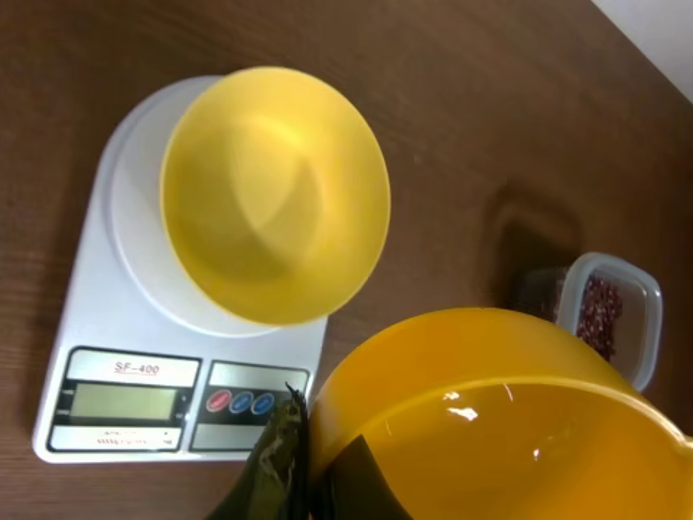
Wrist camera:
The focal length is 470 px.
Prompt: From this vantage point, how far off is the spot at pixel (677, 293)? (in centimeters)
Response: It's about 68.4 centimeters away.

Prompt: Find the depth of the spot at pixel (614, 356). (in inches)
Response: Its depth is about 19.3 inches.

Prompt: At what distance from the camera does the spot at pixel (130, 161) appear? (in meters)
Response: Approximately 0.222 meters.

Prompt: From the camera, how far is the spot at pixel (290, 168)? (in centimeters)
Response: It's 26.6 centimeters away.

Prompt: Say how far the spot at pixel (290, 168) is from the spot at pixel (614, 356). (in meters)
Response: It comes to 0.408 meters.

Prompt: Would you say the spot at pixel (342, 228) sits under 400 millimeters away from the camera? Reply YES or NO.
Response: YES

